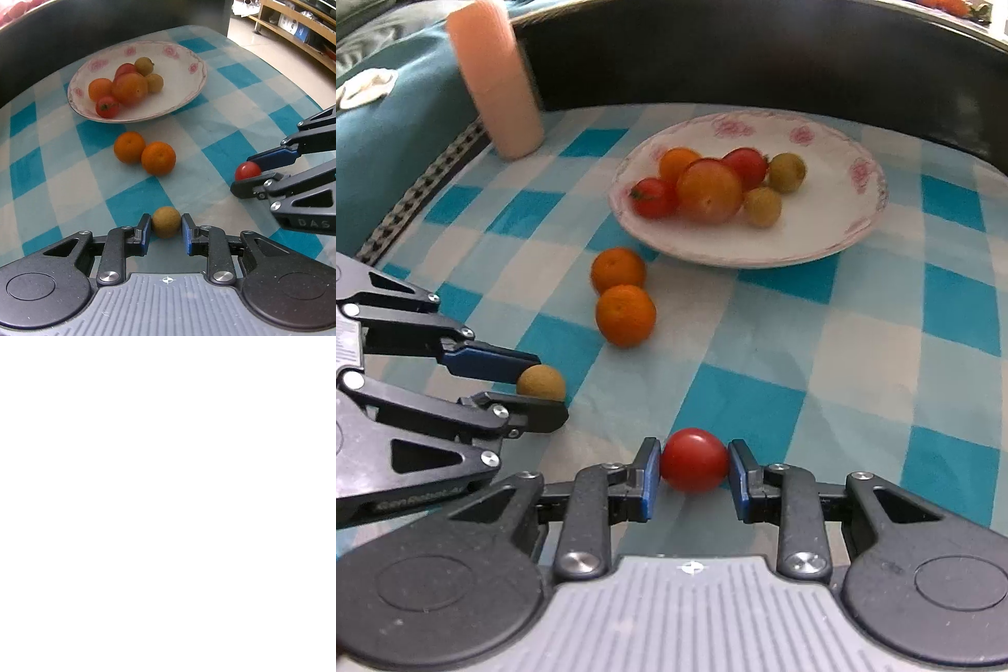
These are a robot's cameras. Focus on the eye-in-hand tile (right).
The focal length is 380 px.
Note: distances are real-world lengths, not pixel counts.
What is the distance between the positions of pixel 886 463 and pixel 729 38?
35.6 centimetres

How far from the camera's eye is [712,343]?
0.673 feet

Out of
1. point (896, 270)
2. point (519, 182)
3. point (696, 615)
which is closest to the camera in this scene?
point (696, 615)

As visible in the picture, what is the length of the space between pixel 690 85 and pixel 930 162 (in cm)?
24.3

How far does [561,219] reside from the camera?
0.288 m

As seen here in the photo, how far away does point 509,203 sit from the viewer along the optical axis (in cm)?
31.9

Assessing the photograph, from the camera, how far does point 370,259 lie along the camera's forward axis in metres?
0.299

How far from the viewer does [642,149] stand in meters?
0.271

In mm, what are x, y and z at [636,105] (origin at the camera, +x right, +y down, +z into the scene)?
(-42, -263, 381)

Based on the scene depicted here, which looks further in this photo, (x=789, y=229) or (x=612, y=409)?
(x=789, y=229)

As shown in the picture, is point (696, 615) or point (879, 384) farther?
point (879, 384)

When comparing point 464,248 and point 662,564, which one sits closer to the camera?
point 662,564

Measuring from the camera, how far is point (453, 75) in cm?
30.7

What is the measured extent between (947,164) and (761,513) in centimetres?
34.2

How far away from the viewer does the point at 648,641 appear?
0.039 meters

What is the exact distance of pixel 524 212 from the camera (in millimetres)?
304

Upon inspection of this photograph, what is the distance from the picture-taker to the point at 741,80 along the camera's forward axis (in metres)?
0.311

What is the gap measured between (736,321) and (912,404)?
10.4 centimetres

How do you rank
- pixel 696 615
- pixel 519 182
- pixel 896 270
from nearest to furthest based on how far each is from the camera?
pixel 696 615 < pixel 896 270 < pixel 519 182

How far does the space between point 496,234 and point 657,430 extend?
22.5 cm

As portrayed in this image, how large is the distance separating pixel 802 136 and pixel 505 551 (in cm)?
31.8

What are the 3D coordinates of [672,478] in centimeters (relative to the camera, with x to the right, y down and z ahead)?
(0.0, 5.2, 13.5)

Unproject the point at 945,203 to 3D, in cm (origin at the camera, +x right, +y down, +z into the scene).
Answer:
(21.3, -11.0, 23.5)
